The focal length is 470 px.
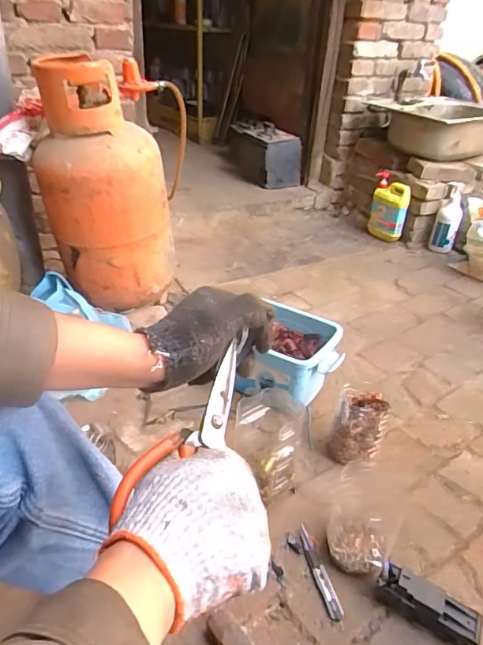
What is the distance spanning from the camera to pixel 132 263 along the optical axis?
1183mm

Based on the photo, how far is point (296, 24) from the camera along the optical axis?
1.92 metres

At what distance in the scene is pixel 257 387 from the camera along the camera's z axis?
0.99m

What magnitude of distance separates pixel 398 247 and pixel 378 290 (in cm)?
32.0

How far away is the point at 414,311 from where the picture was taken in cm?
138.6

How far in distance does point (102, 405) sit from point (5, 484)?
2.259 ft

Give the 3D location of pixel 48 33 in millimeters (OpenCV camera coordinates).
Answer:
(-528, -789, 1291)

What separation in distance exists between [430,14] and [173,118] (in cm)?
144.1

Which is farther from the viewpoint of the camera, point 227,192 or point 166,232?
point 227,192

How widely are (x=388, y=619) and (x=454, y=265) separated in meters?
1.25

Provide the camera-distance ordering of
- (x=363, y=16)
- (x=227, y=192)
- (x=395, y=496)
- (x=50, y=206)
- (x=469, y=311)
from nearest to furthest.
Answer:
(x=395, y=496)
(x=50, y=206)
(x=469, y=311)
(x=363, y=16)
(x=227, y=192)

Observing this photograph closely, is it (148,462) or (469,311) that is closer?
(148,462)

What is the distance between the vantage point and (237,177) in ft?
6.78

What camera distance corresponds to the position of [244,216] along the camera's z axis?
178.5 centimetres

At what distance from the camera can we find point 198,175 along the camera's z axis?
2046mm

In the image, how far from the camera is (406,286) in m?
1.51

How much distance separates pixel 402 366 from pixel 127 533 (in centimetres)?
98.6

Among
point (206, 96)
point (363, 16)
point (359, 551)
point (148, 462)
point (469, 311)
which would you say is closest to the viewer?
point (148, 462)

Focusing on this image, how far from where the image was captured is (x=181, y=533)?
27.4 centimetres

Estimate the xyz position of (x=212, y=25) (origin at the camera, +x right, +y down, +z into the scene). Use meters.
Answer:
(-0.144, -1.481, 2.360)

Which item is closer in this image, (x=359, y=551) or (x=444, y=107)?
(x=359, y=551)

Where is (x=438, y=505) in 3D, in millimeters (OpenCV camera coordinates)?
(345, 320, 826)

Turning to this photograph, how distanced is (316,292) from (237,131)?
104.6cm
